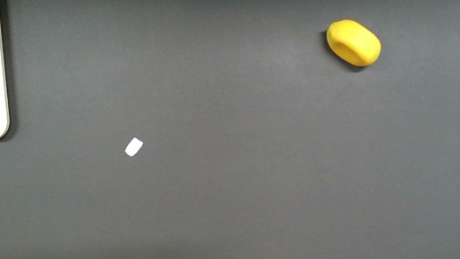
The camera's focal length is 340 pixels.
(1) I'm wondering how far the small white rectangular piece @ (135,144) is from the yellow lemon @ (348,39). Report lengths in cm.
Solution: about 36.6 cm
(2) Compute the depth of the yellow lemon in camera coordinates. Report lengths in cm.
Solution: about 49.8 cm
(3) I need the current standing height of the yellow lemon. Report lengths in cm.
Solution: about 4.2 cm
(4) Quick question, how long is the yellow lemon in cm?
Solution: about 8.7 cm
